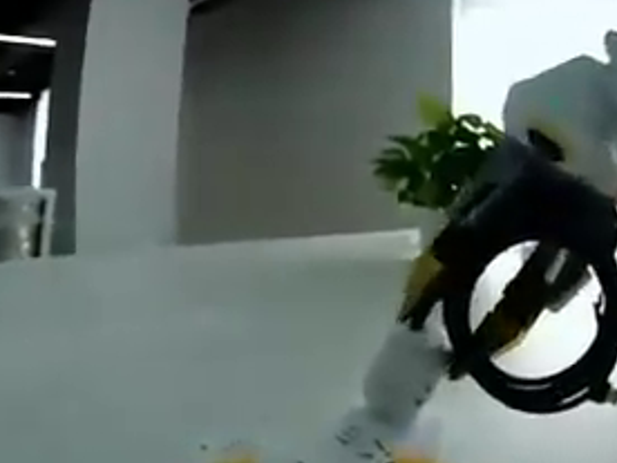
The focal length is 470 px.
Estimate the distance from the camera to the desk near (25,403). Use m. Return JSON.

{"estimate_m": 0.3}

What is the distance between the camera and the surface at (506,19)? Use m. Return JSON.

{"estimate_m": 2.2}

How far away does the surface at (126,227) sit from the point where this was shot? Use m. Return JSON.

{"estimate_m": 2.7}

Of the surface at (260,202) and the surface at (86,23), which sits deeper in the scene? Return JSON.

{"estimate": "surface at (260,202)"}

